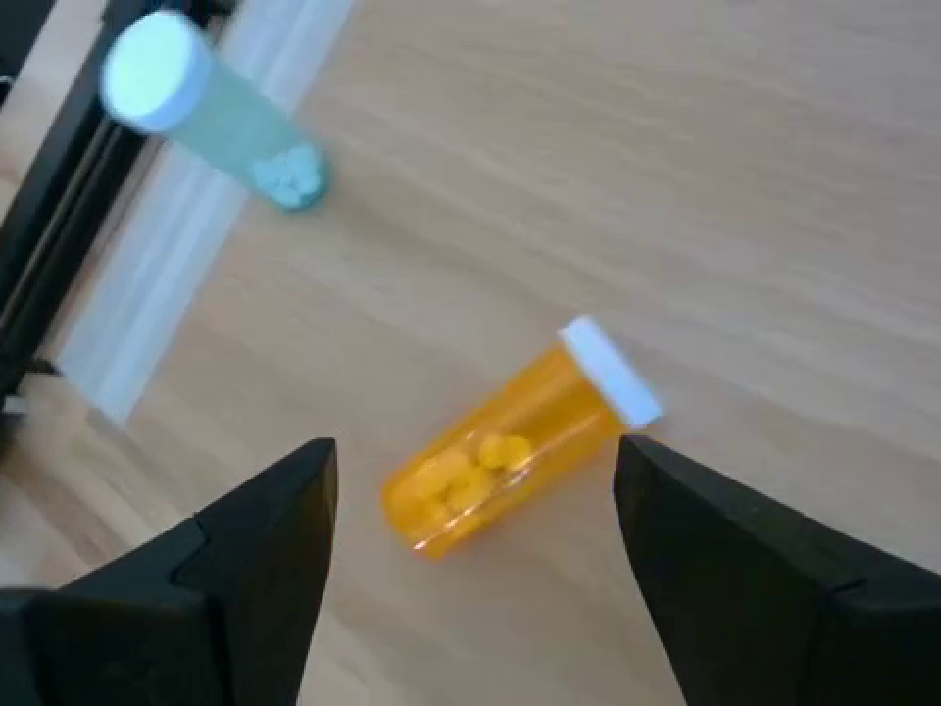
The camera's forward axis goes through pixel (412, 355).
Q: vector from the fingertips to the orange bottle, camera axes (x right, y down, z forward), in centimetres?
A: (2.3, -0.9, 2.9)
